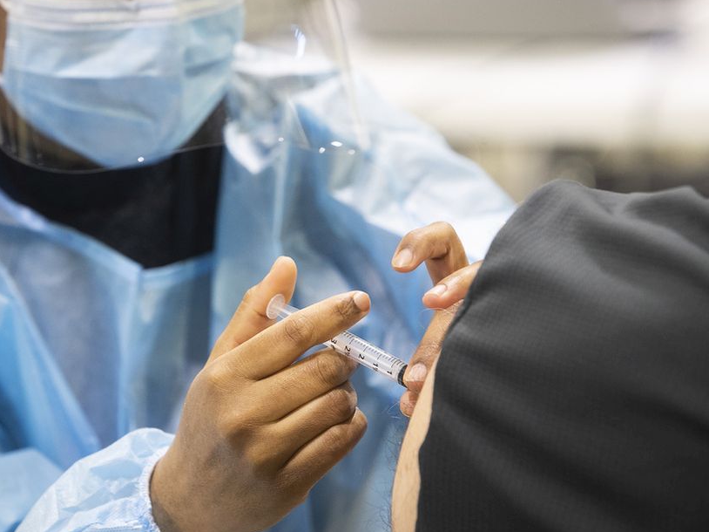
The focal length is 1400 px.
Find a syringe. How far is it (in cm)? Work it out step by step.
Position in the image: (349, 344)
Edges: (269, 303), (403, 374)
Apparent size = √((403 − 269)² + (374 − 303)²) = 152 px
True size ≈ 7.5 cm
Distance from the camera = focal length × true size ÷ apparent size = 1400 × 7.5 ÷ 152 = 69.1 cm
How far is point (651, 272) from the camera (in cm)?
58.0
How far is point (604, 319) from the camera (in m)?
0.576
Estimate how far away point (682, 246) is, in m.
0.577
